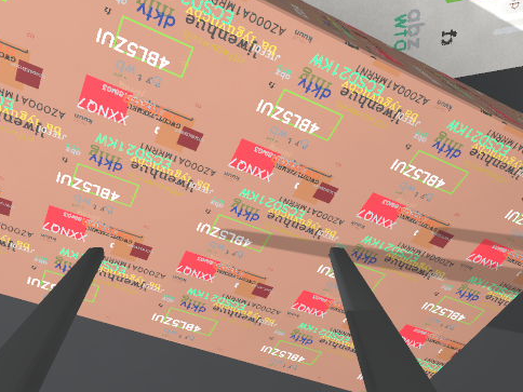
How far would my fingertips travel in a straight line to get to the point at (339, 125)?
Approx. 2.2 inches
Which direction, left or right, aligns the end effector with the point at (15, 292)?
Left
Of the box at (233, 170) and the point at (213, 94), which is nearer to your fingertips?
The box
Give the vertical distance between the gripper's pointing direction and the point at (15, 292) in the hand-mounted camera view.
Down: 1.4 inches
